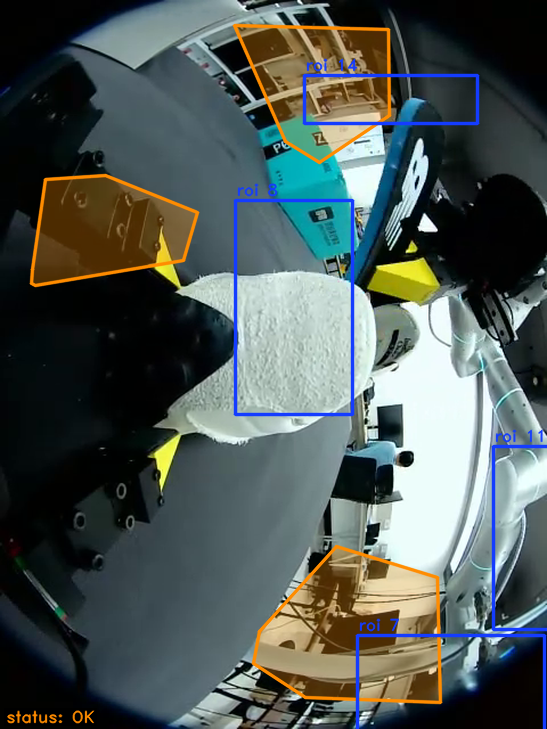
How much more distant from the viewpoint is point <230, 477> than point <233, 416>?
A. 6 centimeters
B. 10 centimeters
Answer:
B
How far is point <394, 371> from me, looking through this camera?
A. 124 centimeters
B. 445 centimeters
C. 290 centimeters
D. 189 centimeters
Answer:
C
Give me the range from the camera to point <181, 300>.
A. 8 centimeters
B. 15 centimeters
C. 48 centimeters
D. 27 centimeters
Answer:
A
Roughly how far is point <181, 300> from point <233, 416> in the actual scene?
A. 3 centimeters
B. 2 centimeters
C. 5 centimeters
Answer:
C
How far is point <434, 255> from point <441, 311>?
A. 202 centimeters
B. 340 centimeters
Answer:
B
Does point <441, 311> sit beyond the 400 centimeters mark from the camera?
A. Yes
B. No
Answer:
B
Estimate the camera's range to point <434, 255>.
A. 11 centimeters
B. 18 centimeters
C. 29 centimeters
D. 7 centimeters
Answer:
A
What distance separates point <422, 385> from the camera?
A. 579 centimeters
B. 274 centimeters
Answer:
B
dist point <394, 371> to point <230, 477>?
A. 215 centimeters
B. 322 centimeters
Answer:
B
